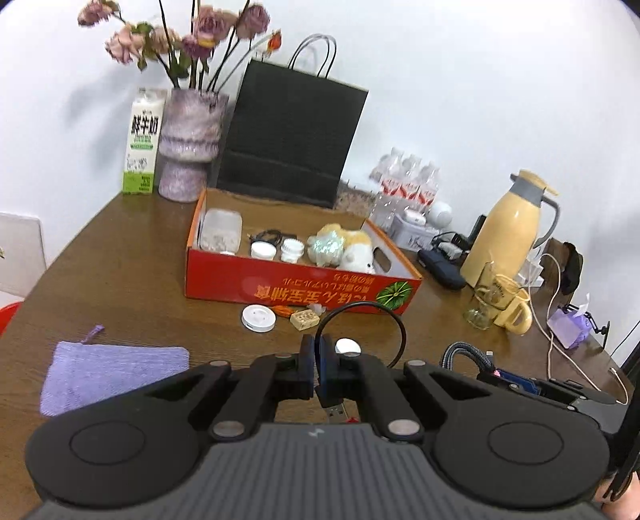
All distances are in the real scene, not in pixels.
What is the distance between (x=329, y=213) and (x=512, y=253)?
1.419 ft

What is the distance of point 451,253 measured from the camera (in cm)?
77.9

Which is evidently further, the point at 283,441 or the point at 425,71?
the point at 425,71

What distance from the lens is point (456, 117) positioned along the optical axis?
0.698 metres

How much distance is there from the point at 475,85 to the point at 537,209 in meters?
0.402

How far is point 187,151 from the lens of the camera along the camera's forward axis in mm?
519

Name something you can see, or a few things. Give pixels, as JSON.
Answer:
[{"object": "short black cable", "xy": [362, 320]}]

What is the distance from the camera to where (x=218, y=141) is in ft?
1.849

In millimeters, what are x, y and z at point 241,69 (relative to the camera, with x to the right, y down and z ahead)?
(-171, -444, 546)

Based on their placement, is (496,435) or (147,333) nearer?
(496,435)

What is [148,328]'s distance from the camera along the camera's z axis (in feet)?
0.935

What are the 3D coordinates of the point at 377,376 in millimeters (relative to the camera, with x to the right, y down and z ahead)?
(18, 33, 85)

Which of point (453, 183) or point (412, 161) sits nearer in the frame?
point (412, 161)

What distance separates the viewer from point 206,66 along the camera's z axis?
16.78 inches

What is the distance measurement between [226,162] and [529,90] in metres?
0.963

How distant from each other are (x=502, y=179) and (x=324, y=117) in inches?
26.35

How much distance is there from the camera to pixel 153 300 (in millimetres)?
323

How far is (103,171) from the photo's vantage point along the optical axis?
0.594 metres
